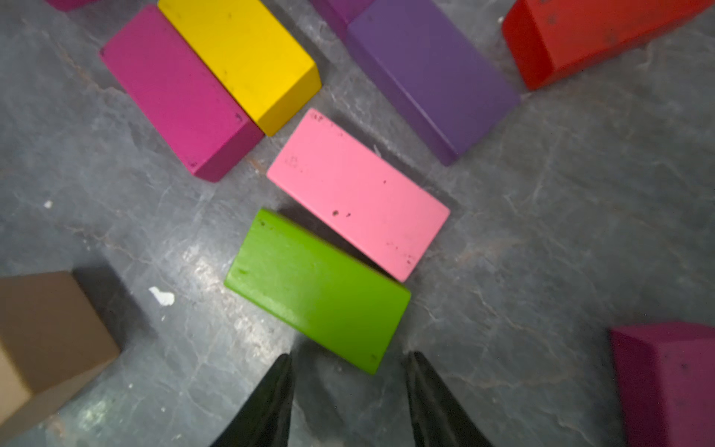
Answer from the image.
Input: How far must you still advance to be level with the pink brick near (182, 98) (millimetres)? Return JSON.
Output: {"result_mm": 39}
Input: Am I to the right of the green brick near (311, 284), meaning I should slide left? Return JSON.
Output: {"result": true}
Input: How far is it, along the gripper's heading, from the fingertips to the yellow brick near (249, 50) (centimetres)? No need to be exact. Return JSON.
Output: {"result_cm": 5}
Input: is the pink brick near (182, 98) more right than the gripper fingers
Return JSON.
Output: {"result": false}
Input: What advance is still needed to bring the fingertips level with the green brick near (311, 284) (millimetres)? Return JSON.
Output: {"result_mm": 7}
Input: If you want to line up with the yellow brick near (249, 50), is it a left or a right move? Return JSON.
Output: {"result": "left"}
